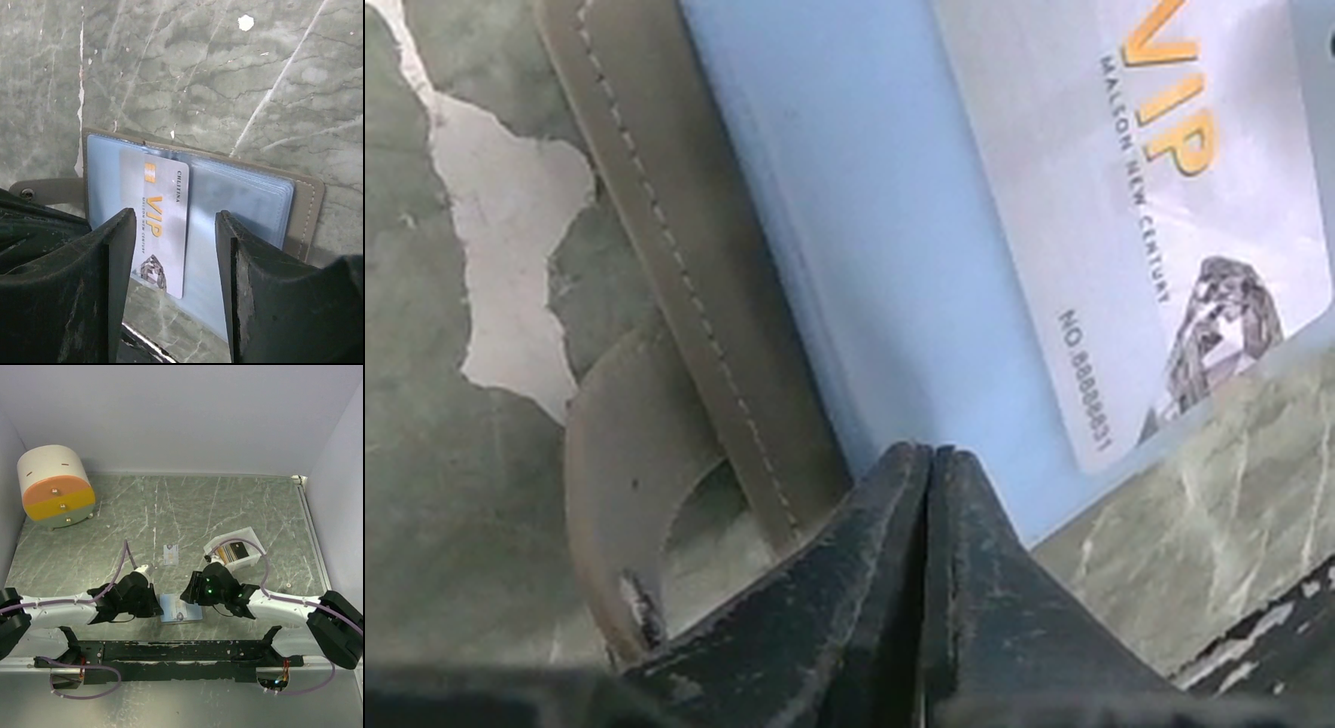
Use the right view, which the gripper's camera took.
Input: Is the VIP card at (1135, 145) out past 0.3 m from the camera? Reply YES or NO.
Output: NO.
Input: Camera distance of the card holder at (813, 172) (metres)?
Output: 0.14 m.
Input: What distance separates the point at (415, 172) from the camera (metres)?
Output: 0.13 m.
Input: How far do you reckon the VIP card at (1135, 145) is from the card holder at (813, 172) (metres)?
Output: 0.05 m.
